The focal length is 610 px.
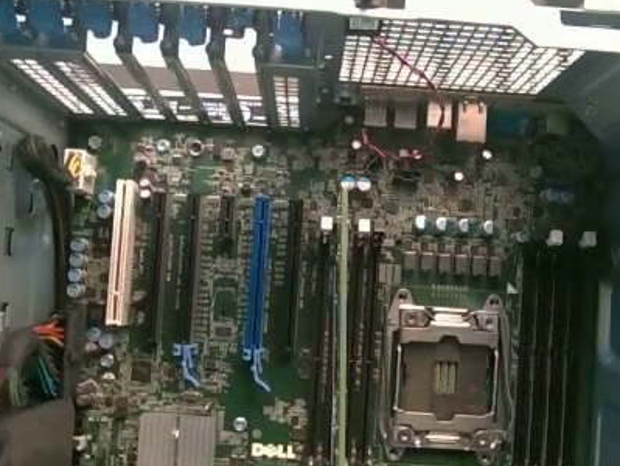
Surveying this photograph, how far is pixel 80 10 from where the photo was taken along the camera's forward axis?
0.863 feet

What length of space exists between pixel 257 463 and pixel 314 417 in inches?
1.77

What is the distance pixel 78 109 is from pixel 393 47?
189 mm

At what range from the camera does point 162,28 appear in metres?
0.272

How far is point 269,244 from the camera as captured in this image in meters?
0.375

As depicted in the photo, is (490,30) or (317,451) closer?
(490,30)

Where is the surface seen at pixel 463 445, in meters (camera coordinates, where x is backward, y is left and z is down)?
(-0.358, -0.092, 0.127)

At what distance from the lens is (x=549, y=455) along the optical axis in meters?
0.358

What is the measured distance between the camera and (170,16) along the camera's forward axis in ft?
0.879

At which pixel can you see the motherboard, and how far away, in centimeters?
(221,407), 36.3 centimeters

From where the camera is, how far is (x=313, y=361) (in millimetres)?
366

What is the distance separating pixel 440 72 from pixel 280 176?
0.372ft

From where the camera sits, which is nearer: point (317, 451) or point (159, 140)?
point (317, 451)

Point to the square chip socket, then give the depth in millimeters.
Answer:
(443, 370), 365 millimeters

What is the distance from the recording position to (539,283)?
372mm

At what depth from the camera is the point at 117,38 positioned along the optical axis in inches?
10.81

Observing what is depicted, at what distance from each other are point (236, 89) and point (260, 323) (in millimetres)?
134

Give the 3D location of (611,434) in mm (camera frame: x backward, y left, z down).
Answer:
(-342, -174, 116)

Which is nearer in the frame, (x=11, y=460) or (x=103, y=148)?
(x=11, y=460)

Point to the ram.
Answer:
(344, 348)
